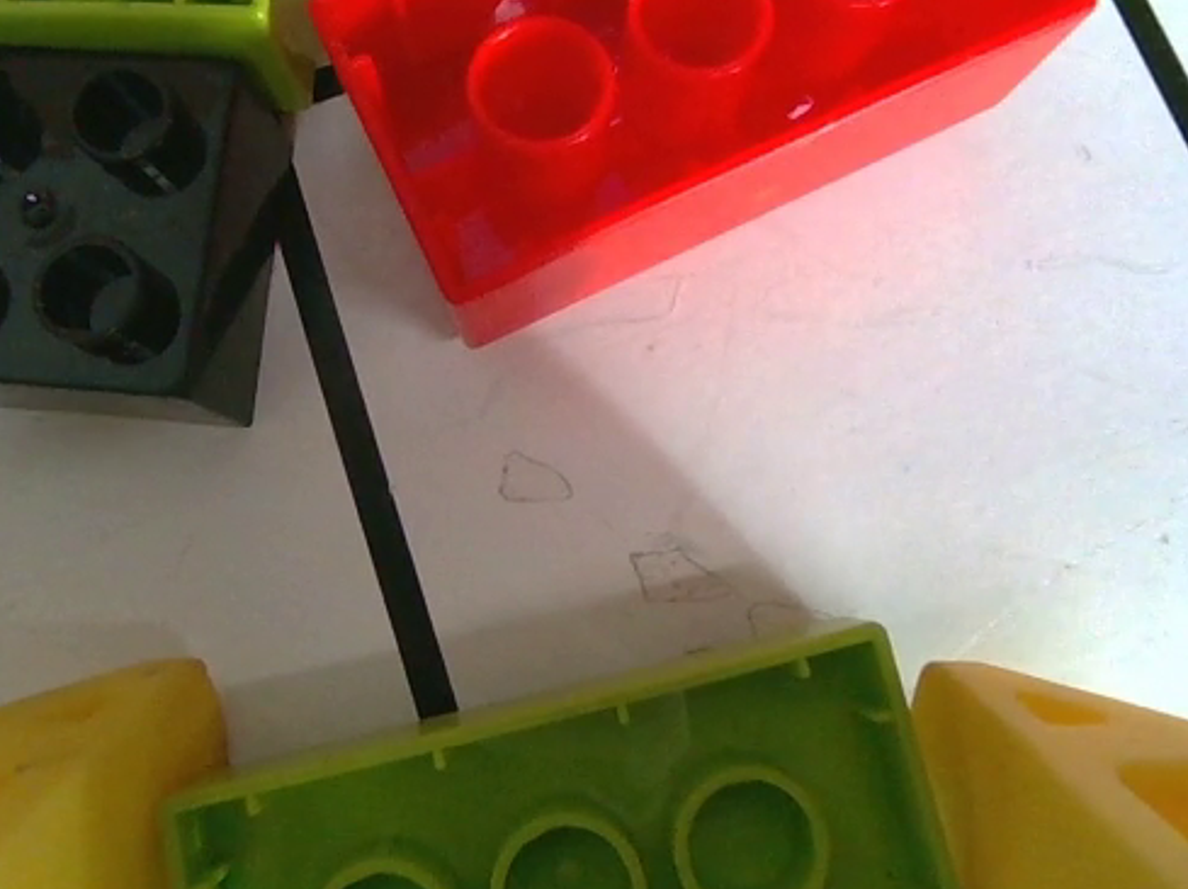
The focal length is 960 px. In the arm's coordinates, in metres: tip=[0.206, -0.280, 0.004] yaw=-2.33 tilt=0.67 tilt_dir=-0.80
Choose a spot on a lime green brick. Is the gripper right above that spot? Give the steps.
Lime green brick: pixel (552, 853)
Spot straight below the gripper: (561, 712)
Offset right in the picture ≈ -0.001 m
Offset up in the picture ≈ -0.011 m
Picture right, in the arm's axes = (cos(yaw), sin(yaw)) = (cos(-2.33), sin(-2.33)) = (-0.688, -0.725)
Picture up, in the arm's axes = (-sin(yaw), cos(yaw)) = (0.725, -0.688)
Move = offset right * picture right + offset up * picture up = -0.001 * (-0.688, -0.725) + (-0.011) * (0.725, -0.688) = (-0.007, 0.008) m
New position = tip + move = (0.206, -0.280) + (-0.007, 0.008) = (0.199, -0.272) m
Distance to move = sqrt((-0.007)^2 + 0.008^2) = 0.011 m
Lined up (within 0.02 m)? 0.011 < 0.02, so yes
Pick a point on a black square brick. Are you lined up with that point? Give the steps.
Black square brick: pixel (54, 239)
Spot straight below the gripper: (561, 712)
Offset right in the picture ≈ -0.046 m
Offset up in the picture ≈ 0.042 m
Picture right, in the arm's axes = (cos(yaw), sin(yaw)) = (cos(-2.33), sin(-2.33)) = (-0.688, -0.725)
Picture up, in the arm's axes = (-sin(yaw), cos(yaw)) = (0.725, -0.688)
Move = offset right * picture right + offset up * picture up = -0.046 * (-0.688, -0.725) + 0.042 * (0.725, -0.688) = (0.062, 0.004) m
New position = tip + move = (0.206, -0.280) + (0.062, 0.004) = (0.268, -0.276) m
Distance to move = sqrt(0.062^2 + 0.004^2) = 0.062 m
Lined up (within 0.02 m)? 0.062 >= 0.02, so no
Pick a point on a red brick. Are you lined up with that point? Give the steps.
Red brick: pixel (698, 44)
Spot straight below the gripper: (561, 712)
Offset right in the picture ≈ 0.011 m
Offset up in the picture ≈ 0.061 m
Picture right, in the arm's axes = (cos(yaw), sin(yaw)) = (cos(-2.33), sin(-2.33)) = (-0.688, -0.725)
Picture up, in the arm's axes = (-sin(yaw), cos(yaw)) = (0.725, -0.688)
Move = offset right * picture right + offset up * picture up = 0.011 * (-0.688, -0.725) + 0.061 * (0.725, -0.688) = (0.037, -0.050) m
New position = tip + move = (0.206, -0.280) + (0.037, -0.050) = (0.243, -0.330) m
Distance to move = sqrt(0.037^2 + (-0.050)^2) = 0.062 m
Lined up (within 0.02 m)? 0.062 >= 0.02, so no
